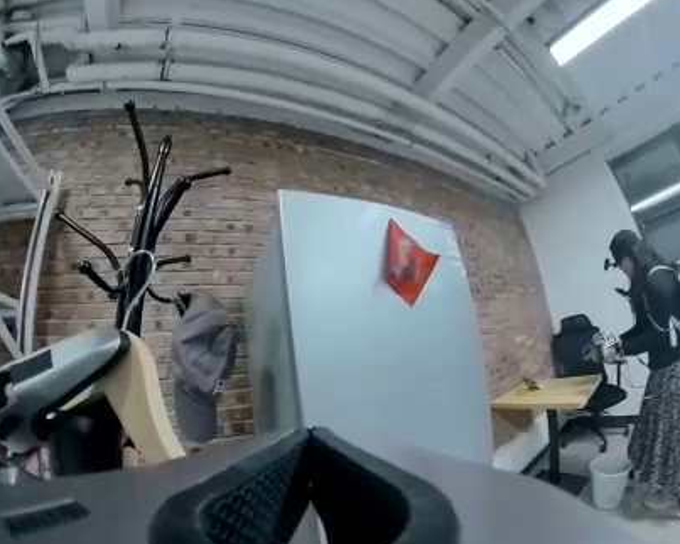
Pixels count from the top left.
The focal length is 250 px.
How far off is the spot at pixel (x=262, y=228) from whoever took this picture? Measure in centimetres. 113.1 cm
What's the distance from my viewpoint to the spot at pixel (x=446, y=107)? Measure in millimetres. 1841 mm
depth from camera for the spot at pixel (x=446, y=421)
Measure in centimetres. 47.9 cm
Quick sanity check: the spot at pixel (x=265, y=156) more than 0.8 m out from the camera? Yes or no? yes
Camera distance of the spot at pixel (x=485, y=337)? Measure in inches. 64.5 in
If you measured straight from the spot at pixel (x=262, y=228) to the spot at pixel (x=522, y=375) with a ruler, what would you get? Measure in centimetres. 219.1 cm
